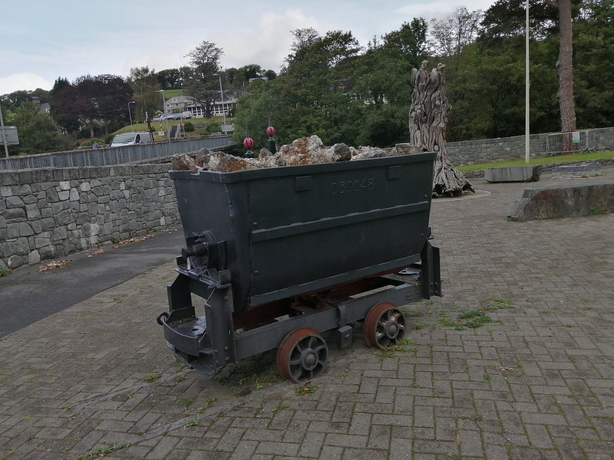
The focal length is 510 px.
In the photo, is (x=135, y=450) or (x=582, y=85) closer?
(x=135, y=450)

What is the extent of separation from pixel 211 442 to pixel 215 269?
1.21 metres

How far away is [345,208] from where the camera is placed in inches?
165

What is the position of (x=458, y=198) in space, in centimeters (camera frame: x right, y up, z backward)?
(478, 100, -1597)

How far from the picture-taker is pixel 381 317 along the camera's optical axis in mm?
4691

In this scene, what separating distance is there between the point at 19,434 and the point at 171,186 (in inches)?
421

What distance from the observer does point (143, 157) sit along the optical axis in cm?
3068

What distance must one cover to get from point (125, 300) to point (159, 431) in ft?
12.2

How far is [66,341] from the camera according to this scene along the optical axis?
5427mm

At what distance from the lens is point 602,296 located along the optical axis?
579 cm

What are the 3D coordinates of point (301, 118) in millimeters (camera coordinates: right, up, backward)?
(-504, 11002, -49813)

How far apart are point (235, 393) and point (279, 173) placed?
1.77 meters

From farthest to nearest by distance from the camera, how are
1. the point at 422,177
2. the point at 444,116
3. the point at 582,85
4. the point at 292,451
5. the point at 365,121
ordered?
the point at 365,121, the point at 582,85, the point at 444,116, the point at 422,177, the point at 292,451

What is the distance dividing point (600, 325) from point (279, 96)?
50.6 m

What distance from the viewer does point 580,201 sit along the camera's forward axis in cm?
1118

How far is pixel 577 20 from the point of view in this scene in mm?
40207

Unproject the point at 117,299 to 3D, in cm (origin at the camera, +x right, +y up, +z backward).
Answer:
(-261, -96, -699)

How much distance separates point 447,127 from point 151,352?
140ft

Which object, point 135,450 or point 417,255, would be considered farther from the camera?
point 417,255

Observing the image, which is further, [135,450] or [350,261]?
[350,261]

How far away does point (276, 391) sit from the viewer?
3.97 meters

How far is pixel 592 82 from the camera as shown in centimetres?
3764

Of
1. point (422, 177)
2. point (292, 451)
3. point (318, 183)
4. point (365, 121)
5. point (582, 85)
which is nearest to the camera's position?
point (292, 451)
